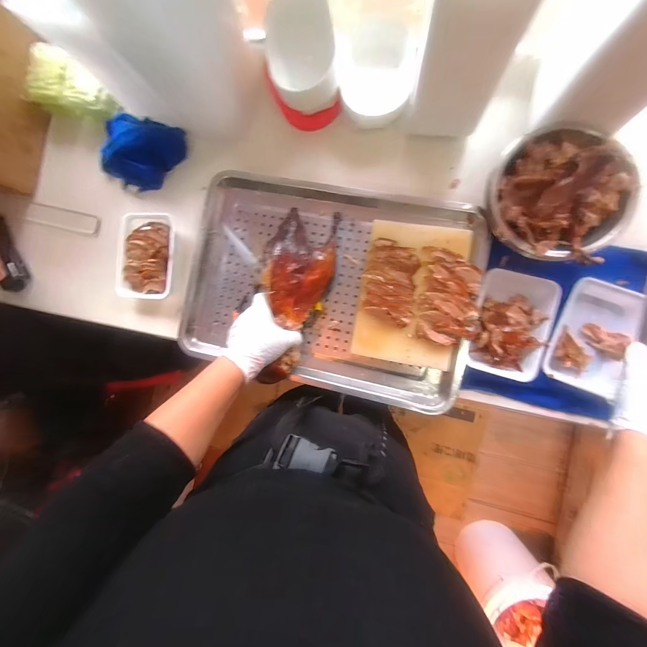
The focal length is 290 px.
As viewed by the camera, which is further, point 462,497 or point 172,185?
point 462,497

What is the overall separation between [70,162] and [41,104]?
107mm

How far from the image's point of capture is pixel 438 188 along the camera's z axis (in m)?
0.513

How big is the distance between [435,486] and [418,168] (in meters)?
1.129

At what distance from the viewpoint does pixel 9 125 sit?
0.532m

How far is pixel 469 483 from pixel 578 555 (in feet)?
3.437

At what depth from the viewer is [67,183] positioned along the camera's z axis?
0.613 meters

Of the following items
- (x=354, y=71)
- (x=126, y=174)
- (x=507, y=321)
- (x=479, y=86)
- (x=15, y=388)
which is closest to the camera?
(x=479, y=86)

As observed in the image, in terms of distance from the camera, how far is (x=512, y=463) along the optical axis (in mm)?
1201

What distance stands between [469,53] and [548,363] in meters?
0.437

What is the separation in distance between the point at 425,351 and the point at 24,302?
844mm

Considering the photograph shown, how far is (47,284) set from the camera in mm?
624

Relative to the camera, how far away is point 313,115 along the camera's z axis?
0.533 m

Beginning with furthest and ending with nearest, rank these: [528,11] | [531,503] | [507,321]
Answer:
1. [531,503]
2. [507,321]
3. [528,11]

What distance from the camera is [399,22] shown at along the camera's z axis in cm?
48.2

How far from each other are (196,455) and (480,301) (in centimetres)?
46.7

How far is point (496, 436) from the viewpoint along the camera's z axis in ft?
4.023

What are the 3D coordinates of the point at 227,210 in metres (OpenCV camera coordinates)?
(-0.175, -0.206, 0.523)

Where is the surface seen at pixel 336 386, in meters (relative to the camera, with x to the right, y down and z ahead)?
(0.022, 0.109, 0.499)

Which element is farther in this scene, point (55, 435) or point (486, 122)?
point (55, 435)

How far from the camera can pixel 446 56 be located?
0.359 meters

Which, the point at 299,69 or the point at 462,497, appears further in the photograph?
the point at 462,497

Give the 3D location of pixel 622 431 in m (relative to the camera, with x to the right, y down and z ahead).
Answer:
(0.346, 0.125, 0.333)
